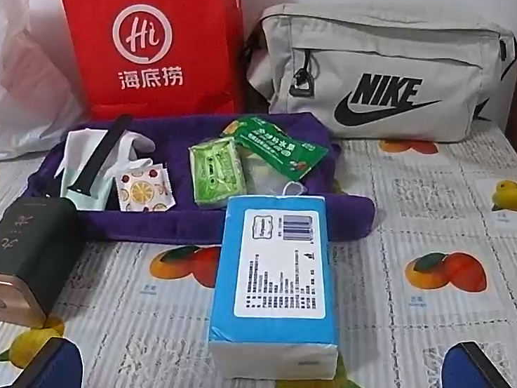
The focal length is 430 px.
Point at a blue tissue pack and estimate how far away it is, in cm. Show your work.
Pixel: (271, 326)
Edge pixels: (215, 287), (332, 287)
Size in the image = 332 − 215 = 117 px
Physical size ≈ 8.6 cm
Distance = focal length × physical size / size in the image = 430 × 8.6 / 117 = 31.6 cm
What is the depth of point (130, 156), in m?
0.514
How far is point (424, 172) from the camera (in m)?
0.517
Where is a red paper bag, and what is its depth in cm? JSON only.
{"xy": [154, 16], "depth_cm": 50.4}
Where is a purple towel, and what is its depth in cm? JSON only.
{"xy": [197, 225], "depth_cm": 42.2}
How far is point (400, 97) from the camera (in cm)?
52.8
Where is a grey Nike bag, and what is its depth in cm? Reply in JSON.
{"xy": [368, 70], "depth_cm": 51.9}
